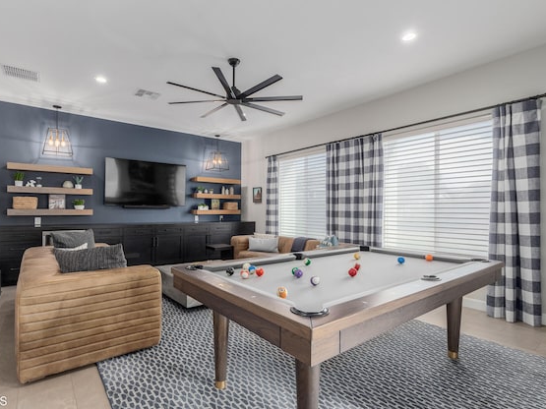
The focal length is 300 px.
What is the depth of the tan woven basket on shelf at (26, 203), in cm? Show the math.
Opposite edges: (12, 202), (37, 202)
Real span ≈ 39.6 cm
Apparent span = 37 − 12 = 25 px
Distance from the camera = focal length × real span / apparent span = 300 × 39.6 / 25 = 475.2 cm
